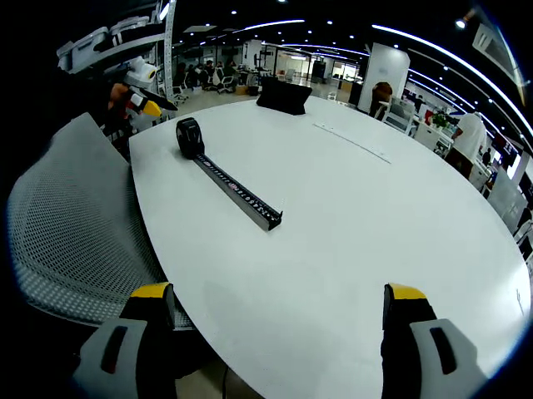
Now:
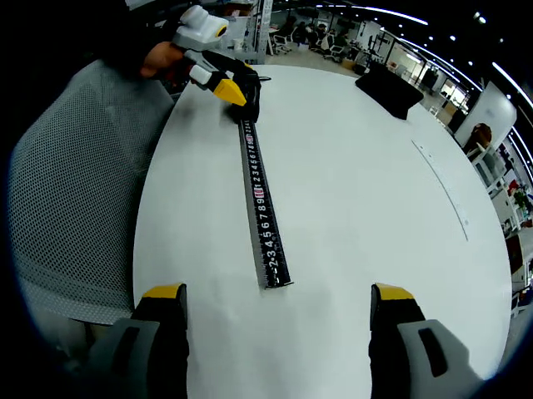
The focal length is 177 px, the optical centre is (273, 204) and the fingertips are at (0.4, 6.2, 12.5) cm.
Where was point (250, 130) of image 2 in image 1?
[204, 159]
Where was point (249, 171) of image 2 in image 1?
[220, 179]
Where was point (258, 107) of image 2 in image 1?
[202, 143]
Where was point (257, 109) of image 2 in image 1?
[202, 144]
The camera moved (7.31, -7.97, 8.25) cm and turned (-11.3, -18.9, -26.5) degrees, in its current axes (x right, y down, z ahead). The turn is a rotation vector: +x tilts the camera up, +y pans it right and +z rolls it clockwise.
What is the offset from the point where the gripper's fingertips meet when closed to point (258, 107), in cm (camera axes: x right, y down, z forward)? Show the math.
In image 1: (202, 143)
Lens distortion: too large to triangulate
Estimated depth ≈ 26.2 cm
Right of the camera ≈ -2.5 cm
Down from the camera ≈ -16.1 cm
Offset = (right, down, depth) − fingertips = (-2.5, -16.1, 26.2) − (0.4, 6.2, 12.5) = (-2.9, -22.3, 13.7) cm
Between the fingers? no
